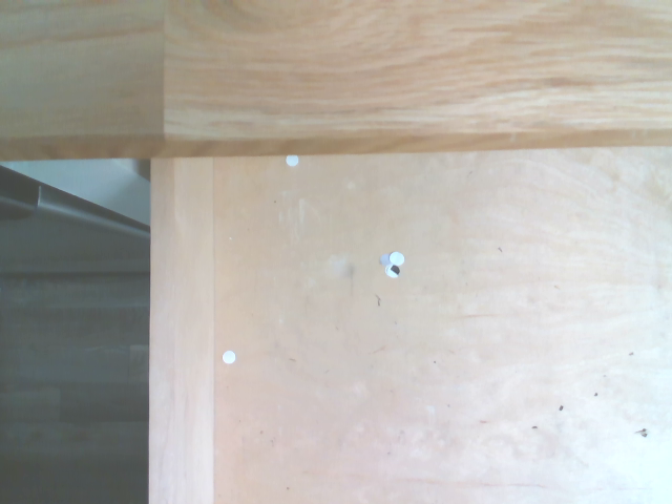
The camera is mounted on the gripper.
The depth of pixel column 376, row 374 is 15.5 inches.
Of pixel column 133, row 334 and pixel column 374, row 226, the one sitting further away is pixel column 133, row 334.
The distance between the lens and pixel column 222, row 268 is 15.7 inches.
Between pixel column 165, row 294 and pixel column 474, row 371, the more distant from the lens is pixel column 474, row 371.
Along the camera's viewing axis, pixel column 564, row 103 is 8.1 inches out.
